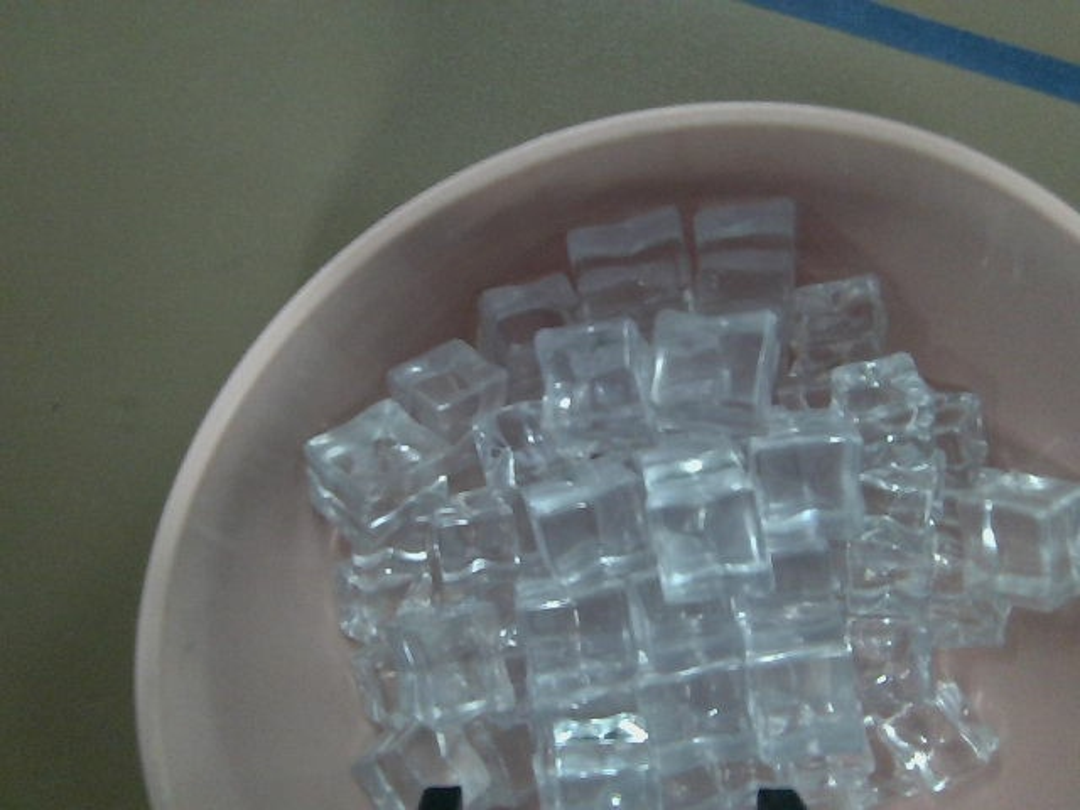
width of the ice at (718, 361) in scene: 2.6 cm
